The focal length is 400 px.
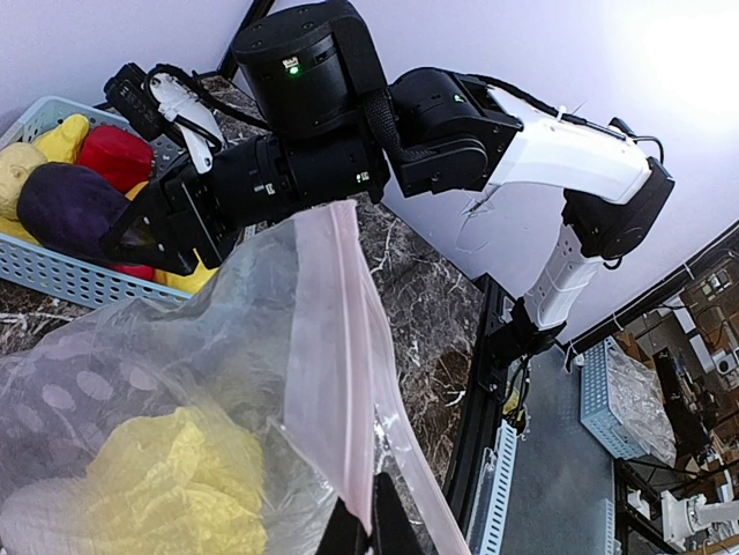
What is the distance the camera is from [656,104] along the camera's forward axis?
513 millimetres

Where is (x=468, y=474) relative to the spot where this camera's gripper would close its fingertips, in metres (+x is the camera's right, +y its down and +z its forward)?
(0.145, 0.211, 0.389)

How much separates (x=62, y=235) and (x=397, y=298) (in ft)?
1.540

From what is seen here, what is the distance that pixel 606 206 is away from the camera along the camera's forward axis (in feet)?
1.105

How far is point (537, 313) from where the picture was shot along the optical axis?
545 mm

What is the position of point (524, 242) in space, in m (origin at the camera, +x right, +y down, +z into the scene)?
(0.343, -0.077, 0.774)

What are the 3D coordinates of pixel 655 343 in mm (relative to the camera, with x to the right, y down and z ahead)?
(3054, 669, 3272)

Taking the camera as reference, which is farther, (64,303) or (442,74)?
(64,303)

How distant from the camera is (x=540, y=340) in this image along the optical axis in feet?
1.878

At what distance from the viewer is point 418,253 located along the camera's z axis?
2.370 ft

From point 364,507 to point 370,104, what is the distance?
19.2 cm

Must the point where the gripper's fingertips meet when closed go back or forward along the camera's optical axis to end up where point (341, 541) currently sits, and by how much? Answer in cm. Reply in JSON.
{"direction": "back", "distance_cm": 2.9}

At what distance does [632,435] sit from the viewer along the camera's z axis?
26.14 inches

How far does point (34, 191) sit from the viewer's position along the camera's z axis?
23.3cm

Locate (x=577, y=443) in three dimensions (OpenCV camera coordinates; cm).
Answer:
(44.5, 33.5, 67.8)

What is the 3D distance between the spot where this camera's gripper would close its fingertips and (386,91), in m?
0.190

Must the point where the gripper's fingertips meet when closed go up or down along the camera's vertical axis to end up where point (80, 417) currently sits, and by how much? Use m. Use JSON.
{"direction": "down", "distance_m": 0.060}

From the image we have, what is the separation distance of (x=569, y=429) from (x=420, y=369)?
15.95 inches

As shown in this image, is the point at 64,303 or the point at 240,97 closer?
the point at 64,303

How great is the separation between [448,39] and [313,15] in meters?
0.547

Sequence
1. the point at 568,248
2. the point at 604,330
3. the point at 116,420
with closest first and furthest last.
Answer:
the point at 116,420
the point at 568,248
the point at 604,330

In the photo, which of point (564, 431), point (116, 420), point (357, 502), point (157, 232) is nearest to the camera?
point (357, 502)

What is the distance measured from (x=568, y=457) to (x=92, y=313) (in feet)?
2.581

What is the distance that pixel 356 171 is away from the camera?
231 mm

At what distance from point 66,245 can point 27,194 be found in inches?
2.24

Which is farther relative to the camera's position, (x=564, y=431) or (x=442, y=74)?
(x=564, y=431)

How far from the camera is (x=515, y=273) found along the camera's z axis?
0.815 meters
